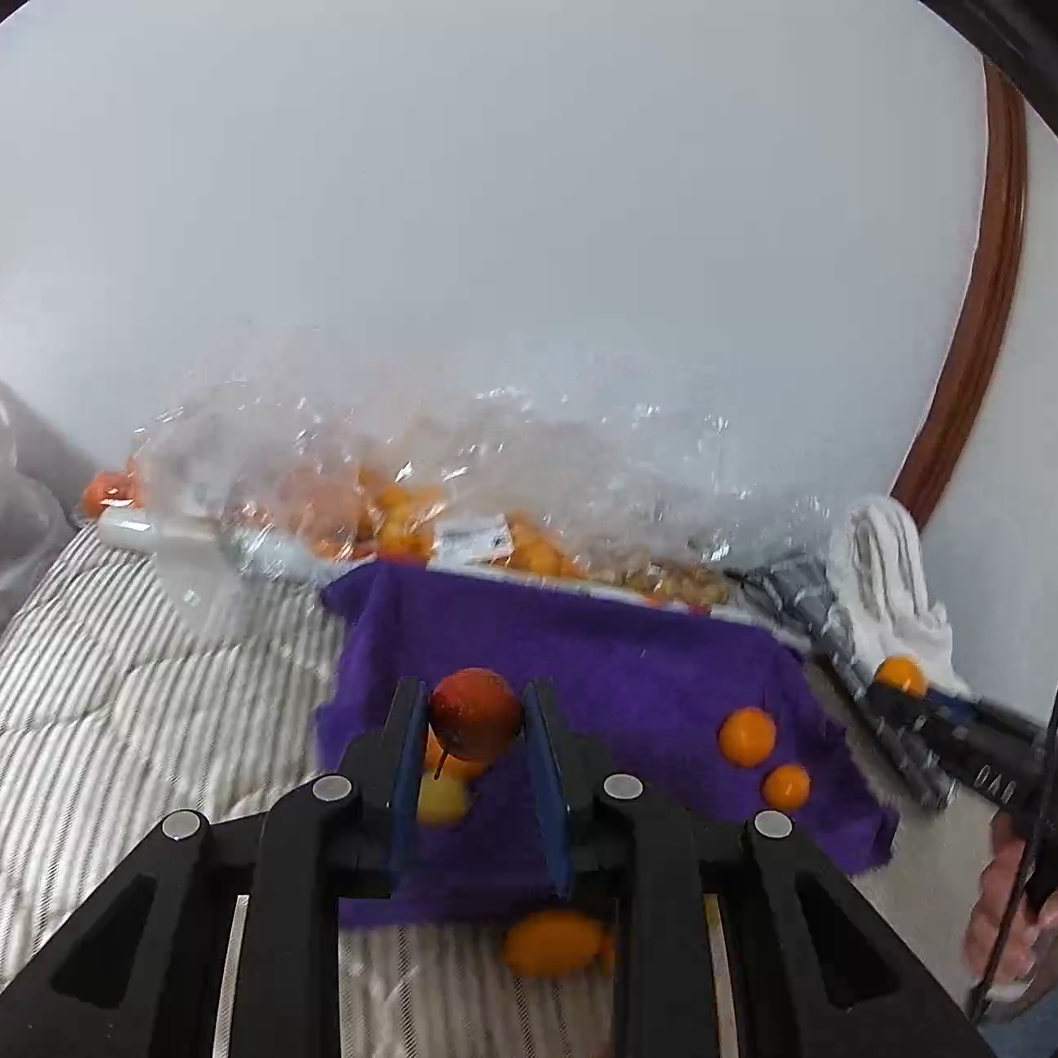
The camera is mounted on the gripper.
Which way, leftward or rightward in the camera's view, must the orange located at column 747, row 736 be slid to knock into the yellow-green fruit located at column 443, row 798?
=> leftward
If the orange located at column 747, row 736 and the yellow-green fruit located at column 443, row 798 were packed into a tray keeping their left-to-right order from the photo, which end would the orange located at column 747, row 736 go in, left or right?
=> right
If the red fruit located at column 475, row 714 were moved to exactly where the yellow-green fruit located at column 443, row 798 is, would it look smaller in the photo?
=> yes
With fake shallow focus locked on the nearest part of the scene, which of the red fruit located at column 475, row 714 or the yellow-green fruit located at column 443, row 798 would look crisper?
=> the red fruit
